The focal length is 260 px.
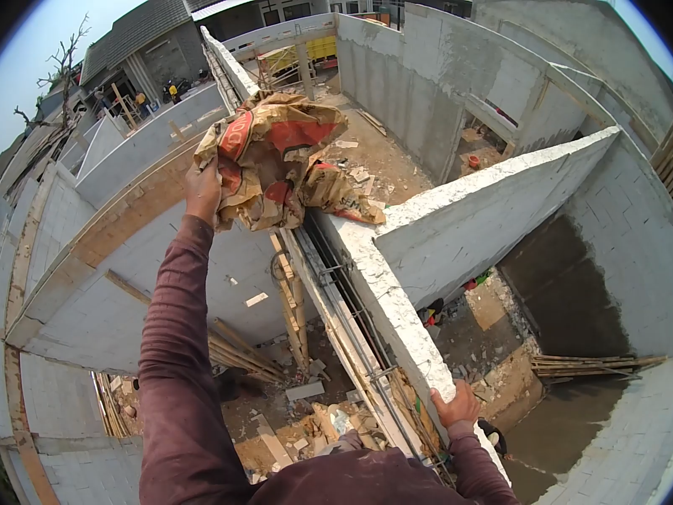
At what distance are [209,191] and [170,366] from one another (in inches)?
10.15

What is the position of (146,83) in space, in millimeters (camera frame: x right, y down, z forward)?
(-8493, -7893, 7417)

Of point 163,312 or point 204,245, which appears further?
point 204,245

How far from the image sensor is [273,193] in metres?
0.689

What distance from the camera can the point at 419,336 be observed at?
0.582m

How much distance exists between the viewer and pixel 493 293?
465.3cm

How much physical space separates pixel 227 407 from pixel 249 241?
156.12 inches

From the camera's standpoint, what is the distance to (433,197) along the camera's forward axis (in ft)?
2.461

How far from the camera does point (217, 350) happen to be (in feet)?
8.636

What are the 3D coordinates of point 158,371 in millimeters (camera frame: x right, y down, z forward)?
(-222, 142, 240)

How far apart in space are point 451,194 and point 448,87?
5001mm

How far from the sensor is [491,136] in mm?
7602

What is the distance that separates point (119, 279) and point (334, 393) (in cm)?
382.2

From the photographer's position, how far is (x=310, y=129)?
0.546m

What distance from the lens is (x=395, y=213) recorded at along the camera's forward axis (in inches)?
28.94

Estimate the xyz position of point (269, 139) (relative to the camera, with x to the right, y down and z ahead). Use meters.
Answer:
(-0.130, -0.225, 0.465)

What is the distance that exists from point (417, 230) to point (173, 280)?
2.235 ft

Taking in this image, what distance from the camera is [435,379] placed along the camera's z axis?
1.738ft

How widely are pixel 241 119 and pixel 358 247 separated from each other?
0.434m
